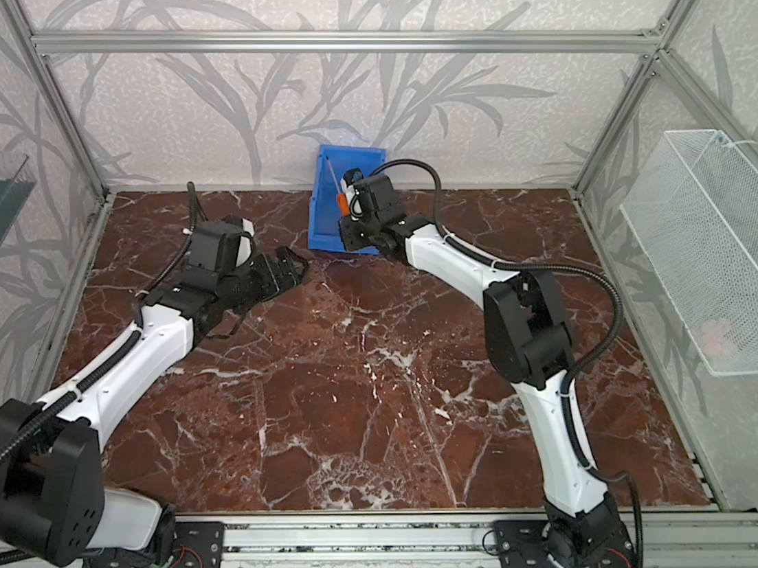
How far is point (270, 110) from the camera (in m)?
1.116
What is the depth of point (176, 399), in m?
0.906
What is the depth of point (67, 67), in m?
1.014
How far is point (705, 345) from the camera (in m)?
0.747
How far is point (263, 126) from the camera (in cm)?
114.1
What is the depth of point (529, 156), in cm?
122.1
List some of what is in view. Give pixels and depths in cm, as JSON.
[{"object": "horizontal aluminium frame bar", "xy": [42, 42], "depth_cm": 95.5}]
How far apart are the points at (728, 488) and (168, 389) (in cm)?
97.4
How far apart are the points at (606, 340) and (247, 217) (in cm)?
80.5
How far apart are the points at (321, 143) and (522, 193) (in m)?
0.506
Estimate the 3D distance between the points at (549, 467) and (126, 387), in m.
0.537
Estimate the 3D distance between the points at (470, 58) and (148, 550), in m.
0.997
